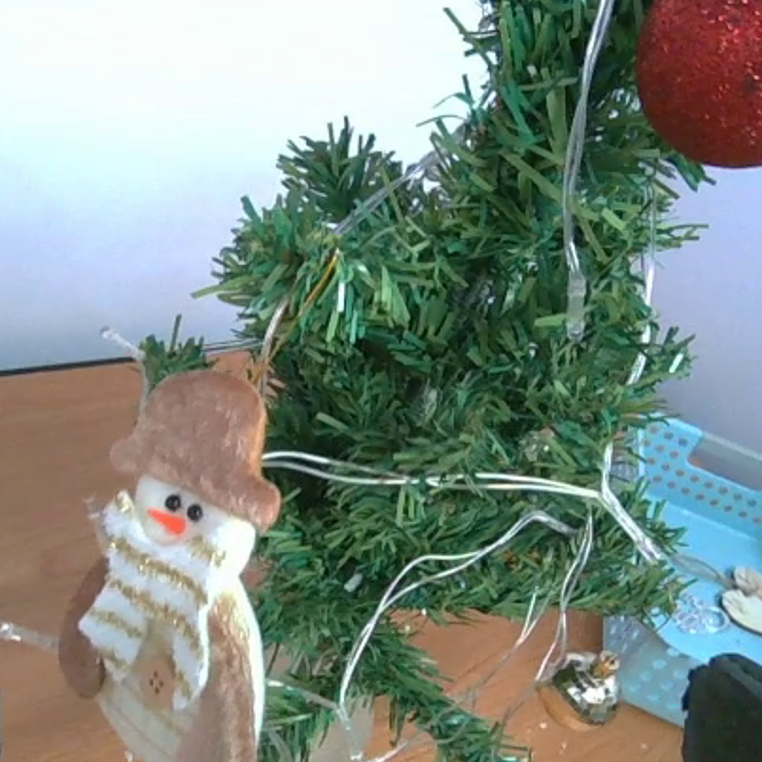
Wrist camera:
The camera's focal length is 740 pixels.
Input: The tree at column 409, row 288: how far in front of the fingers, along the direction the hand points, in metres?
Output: 0.137 metres
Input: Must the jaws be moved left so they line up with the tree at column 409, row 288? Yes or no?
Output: no
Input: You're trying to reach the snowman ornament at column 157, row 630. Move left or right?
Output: left
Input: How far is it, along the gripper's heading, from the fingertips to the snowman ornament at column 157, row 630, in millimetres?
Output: 90 millimetres
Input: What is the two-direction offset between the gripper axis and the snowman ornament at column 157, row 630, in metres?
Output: left 0.050 metres / down 0.064 metres
